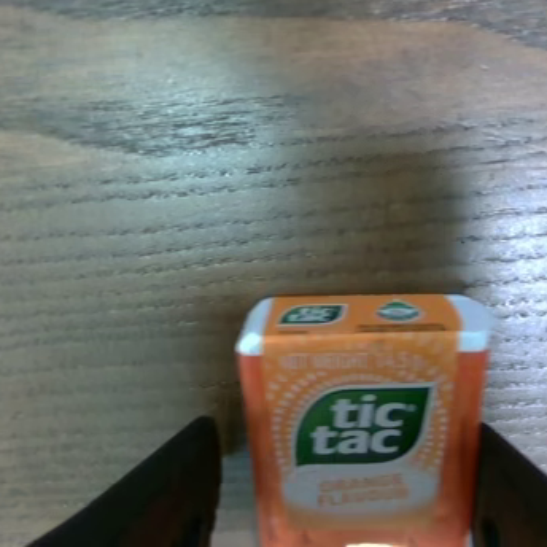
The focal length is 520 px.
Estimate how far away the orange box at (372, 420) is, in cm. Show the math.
True size ≈ 3.6 cm
Edges: (247, 420), (479, 420)
Size in pixels = 479 − 247 = 232 px
Depth = focal length × true size ÷ size in pixels = 520 × 3.6 ÷ 232 = 8.1 cm
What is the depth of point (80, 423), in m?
0.098
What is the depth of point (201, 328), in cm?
9.2
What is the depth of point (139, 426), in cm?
9.8
